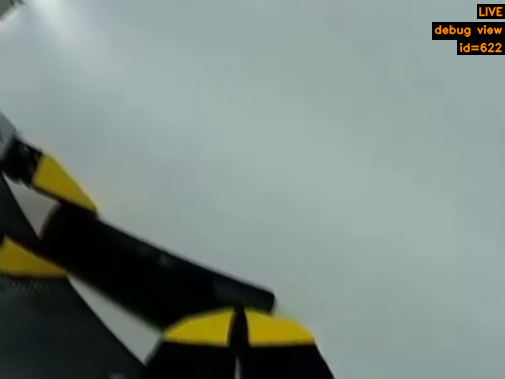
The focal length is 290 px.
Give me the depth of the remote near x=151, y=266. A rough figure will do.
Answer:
~14 centimeters
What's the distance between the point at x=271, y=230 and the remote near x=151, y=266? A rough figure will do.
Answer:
~7 centimeters
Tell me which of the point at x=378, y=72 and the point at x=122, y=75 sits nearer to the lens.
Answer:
the point at x=378, y=72
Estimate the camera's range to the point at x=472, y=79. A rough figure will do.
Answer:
~19 centimeters
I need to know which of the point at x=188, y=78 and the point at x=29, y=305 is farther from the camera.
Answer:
the point at x=188, y=78
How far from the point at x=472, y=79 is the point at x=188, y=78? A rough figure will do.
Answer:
~25 centimeters
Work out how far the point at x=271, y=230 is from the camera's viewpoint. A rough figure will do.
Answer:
~16 centimeters
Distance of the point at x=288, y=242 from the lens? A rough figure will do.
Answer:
~15 centimeters
